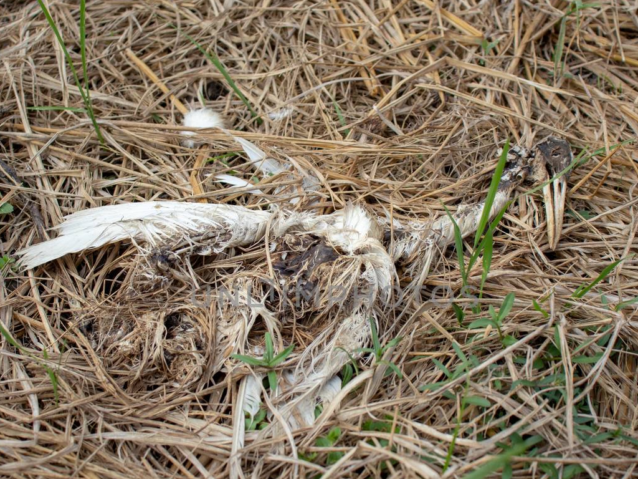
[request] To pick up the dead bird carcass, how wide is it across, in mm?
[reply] approximately 241 millimeters
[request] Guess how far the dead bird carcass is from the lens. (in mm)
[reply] approximately 651 millimeters
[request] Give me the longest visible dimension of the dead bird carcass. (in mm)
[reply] approximately 460 millimeters
